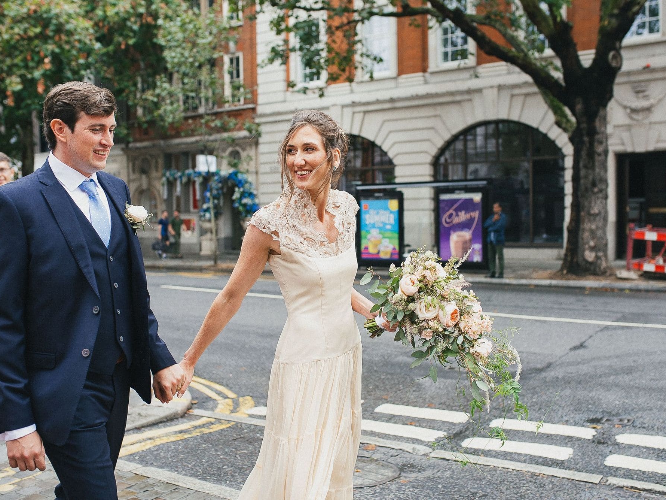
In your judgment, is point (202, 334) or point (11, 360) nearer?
point (11, 360)

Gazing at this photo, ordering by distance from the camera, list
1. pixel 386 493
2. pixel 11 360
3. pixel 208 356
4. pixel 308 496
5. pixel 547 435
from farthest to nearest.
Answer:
pixel 208 356 > pixel 547 435 > pixel 386 493 > pixel 308 496 > pixel 11 360

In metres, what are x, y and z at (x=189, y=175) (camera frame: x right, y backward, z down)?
(-6.07, -29.00, -3.17)

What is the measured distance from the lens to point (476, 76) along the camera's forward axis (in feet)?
67.6

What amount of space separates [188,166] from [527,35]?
1617 cm

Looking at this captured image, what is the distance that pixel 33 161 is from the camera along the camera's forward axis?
28591 mm

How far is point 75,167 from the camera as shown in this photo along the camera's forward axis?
105 inches

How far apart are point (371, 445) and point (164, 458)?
1503 millimetres

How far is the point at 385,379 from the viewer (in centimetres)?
719

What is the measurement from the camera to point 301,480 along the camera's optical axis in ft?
9.12

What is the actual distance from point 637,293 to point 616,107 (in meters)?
7.62

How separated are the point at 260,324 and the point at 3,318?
8.24m

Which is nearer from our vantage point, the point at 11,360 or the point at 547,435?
the point at 11,360

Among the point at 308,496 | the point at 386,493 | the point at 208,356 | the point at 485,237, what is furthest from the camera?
the point at 485,237

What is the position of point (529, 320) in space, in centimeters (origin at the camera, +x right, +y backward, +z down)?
(298, -1039, 107)

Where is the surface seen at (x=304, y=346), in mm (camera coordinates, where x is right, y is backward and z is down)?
(-123, -2898, 409)

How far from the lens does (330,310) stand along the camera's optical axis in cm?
295

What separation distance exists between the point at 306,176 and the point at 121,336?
1.01 meters

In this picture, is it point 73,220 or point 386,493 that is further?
point 386,493

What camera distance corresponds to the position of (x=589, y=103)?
15892 mm

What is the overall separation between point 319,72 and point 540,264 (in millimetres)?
8548

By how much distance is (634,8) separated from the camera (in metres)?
15.2

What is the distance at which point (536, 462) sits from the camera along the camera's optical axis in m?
4.73
